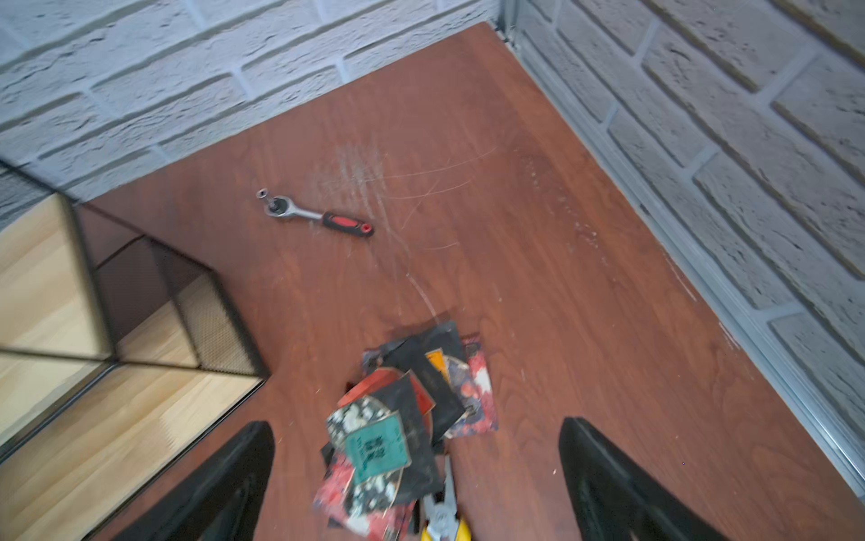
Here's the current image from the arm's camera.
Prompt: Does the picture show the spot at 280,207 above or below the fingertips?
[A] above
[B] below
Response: A

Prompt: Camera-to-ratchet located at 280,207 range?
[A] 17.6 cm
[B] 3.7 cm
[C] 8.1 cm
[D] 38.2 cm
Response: D

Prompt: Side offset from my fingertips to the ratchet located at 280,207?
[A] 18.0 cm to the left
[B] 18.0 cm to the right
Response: A

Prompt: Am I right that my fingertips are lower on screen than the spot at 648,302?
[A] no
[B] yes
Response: B

